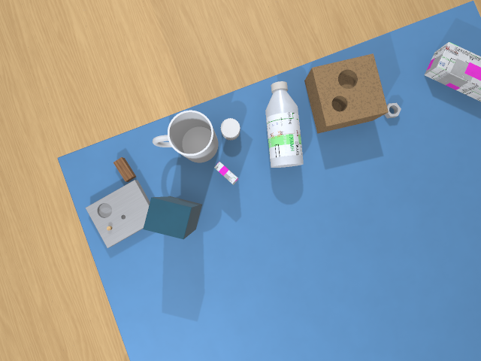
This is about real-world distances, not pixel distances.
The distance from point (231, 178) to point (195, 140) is 5 inches.
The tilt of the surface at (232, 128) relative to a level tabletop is 0°.
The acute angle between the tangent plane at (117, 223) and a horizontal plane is 0°.
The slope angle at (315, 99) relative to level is 90°.
